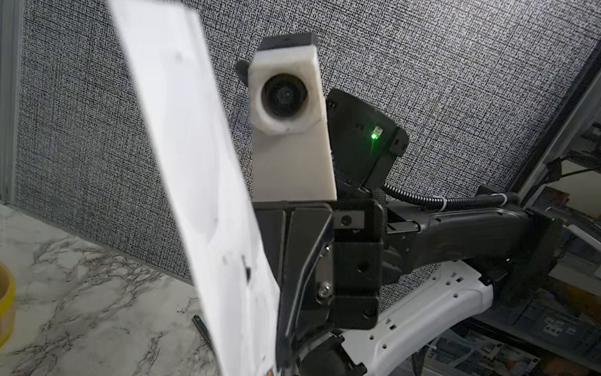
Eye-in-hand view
Query: the camera and pixel (92, 138) more than 50 inches apart? (yes/no)
Result: No.
Query: How far would I have to move to get from pixel (92, 138) to pixel (73, 106) in a straight line?
Result: 2.6 inches.
Query: Which is more close to camera, pixel (20, 143) or pixel (18, 241)?
Result: Pixel (18, 241).
Query: I need to know which is nearer the camera, pixel (402, 182) or pixel (373, 361).
Result: Pixel (373, 361).
Query: Checking: how far is pixel (402, 182) from pixel (148, 192)?
Result: 20.4 inches.
Query: Depth to pixel (73, 106), please.
Result: 25.3 inches.
Query: how far pixel (18, 241) from pixel (373, 361)
Result: 24.7 inches.
